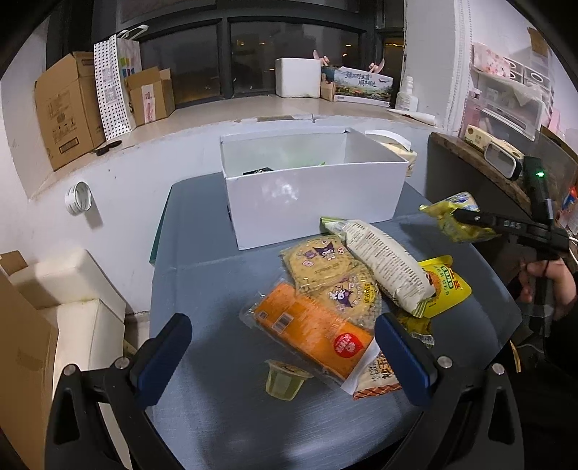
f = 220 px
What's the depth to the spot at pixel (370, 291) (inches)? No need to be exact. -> about 10 inches
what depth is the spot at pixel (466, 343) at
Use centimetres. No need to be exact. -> about 20 centimetres
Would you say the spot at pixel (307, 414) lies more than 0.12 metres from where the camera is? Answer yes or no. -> yes
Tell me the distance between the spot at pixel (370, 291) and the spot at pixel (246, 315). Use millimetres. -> about 148 millimetres
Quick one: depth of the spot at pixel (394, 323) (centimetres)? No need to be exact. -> about 9 centimetres
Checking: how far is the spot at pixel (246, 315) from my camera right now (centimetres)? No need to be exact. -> about 25 centimetres
